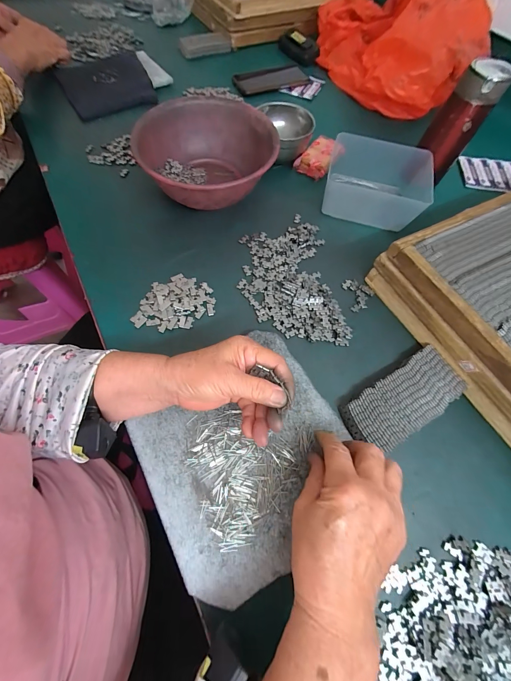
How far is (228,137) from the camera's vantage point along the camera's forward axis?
499mm

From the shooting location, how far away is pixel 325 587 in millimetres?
206

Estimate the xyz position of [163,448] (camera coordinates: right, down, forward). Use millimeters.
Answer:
(-99, 113, 298)

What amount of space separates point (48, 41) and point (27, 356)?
72.5cm

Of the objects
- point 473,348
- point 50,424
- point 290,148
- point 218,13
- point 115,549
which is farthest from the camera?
point 218,13

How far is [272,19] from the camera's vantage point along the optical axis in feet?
2.280

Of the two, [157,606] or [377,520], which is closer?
[377,520]

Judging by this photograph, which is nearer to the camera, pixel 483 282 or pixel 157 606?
pixel 483 282

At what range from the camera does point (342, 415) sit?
34.2 centimetres

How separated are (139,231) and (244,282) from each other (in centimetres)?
19.5

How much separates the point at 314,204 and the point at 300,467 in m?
0.408

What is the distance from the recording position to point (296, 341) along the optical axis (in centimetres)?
38.0

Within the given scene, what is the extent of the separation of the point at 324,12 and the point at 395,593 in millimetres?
1158

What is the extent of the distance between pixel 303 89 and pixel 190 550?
0.863 meters

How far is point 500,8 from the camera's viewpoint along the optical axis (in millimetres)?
579

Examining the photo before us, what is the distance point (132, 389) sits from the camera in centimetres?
27.4

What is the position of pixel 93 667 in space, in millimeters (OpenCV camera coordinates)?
(-136, 270, 234)

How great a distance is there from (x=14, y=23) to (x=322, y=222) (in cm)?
79.9

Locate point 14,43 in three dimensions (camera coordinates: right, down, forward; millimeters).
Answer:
(-534, -655, 571)

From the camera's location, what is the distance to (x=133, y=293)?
38.3cm

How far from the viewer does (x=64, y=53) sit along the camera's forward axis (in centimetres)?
55.4

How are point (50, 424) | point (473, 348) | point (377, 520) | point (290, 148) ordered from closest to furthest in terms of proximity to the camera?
point (377, 520) → point (50, 424) → point (473, 348) → point (290, 148)

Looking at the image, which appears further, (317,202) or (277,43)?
(277,43)
